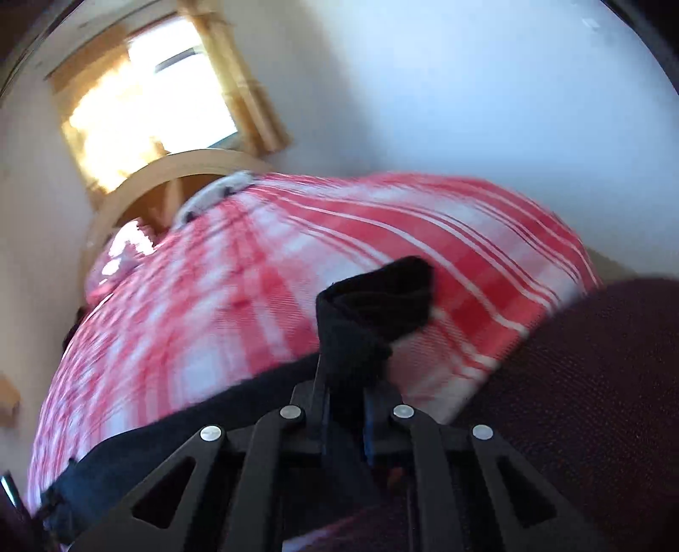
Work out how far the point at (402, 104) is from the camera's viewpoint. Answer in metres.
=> about 1.15 meters
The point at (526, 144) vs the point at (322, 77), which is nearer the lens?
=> the point at (526, 144)
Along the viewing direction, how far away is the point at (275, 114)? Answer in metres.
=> about 1.45 meters
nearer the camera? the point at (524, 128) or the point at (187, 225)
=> the point at (524, 128)
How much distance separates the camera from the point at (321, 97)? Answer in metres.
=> about 1.57 meters
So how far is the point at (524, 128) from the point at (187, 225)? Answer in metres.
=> about 1.71 meters
